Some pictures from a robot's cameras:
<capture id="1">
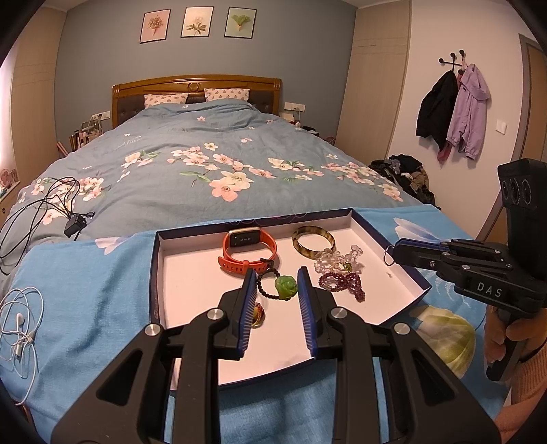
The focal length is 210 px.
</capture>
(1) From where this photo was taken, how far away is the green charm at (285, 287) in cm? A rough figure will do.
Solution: Around 12 centimetres.
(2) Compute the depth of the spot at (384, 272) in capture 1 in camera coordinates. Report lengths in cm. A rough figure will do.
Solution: Around 26 centimetres.
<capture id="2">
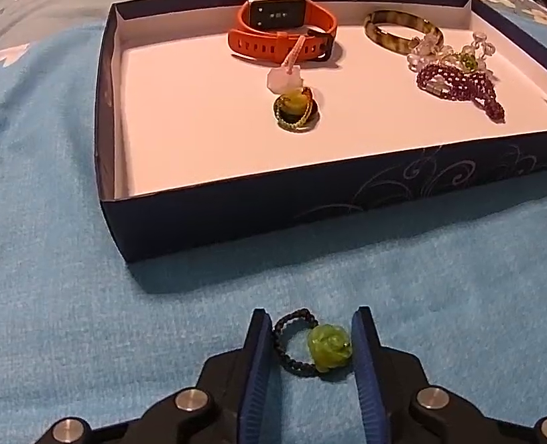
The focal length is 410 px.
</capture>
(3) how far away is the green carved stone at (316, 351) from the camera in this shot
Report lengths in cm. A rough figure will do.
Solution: Around 12 centimetres.
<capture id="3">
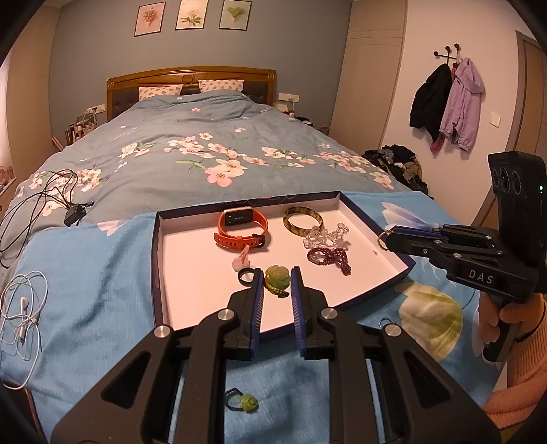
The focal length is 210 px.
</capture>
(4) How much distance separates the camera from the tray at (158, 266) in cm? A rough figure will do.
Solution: Around 19 centimetres.
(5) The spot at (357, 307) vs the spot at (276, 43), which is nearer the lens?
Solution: The spot at (357, 307).
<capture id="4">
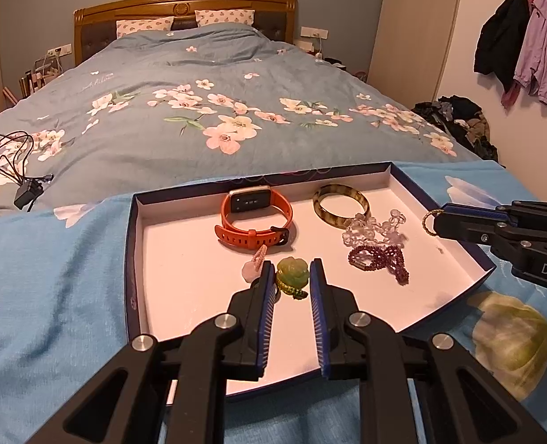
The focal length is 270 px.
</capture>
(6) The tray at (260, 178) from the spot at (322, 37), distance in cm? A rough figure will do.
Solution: Around 235 centimetres.
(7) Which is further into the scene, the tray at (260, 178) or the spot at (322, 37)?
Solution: The spot at (322, 37).
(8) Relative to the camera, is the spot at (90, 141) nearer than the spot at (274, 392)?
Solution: No.
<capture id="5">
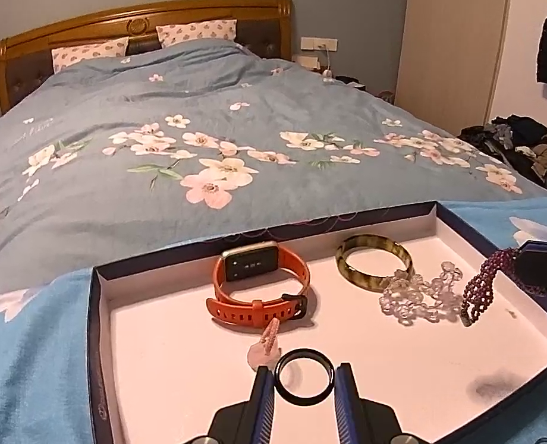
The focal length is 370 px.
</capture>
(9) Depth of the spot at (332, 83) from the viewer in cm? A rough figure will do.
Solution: Around 142 centimetres.
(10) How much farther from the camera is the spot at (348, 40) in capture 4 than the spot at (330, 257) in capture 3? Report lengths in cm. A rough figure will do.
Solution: 177 centimetres.
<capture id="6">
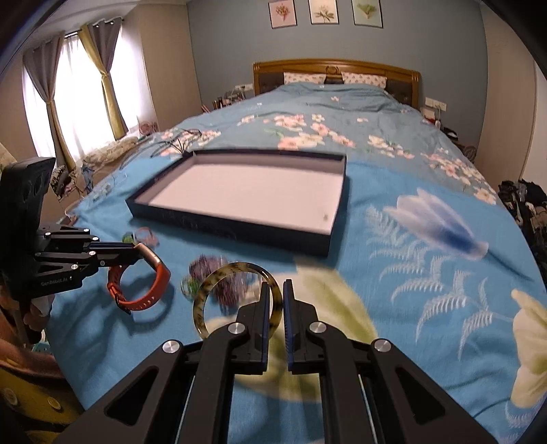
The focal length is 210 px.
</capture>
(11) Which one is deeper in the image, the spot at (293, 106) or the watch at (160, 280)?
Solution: The spot at (293, 106).
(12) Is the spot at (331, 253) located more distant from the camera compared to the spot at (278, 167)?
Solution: No.
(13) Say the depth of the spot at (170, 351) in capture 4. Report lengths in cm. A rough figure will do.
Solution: Around 8 centimetres.
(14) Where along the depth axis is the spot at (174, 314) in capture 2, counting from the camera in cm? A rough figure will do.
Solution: Around 13 centimetres.
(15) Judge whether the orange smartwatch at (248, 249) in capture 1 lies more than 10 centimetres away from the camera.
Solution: Yes.
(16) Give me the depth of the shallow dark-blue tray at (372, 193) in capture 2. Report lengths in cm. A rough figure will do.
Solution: Around 16 centimetres.
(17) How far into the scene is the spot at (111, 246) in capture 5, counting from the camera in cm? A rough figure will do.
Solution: Around 41 centimetres.
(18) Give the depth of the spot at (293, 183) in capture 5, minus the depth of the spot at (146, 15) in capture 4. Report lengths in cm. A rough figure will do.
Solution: -86 centimetres.
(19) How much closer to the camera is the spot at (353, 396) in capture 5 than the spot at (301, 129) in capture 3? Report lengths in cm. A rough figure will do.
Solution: 113 centimetres.
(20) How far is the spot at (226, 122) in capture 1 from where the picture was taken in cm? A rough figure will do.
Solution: Around 142 centimetres.
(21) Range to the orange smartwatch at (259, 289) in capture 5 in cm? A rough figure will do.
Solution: Around 25 centimetres.
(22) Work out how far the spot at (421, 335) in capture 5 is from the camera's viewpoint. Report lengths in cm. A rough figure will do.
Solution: Around 22 centimetres.
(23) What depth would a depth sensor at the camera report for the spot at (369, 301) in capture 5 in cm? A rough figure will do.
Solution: Around 25 centimetres.
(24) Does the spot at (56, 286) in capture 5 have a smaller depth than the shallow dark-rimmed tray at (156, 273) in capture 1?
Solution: No.
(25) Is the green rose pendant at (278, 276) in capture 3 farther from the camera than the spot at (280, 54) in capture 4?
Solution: No.
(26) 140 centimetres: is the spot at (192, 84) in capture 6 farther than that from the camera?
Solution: Yes.
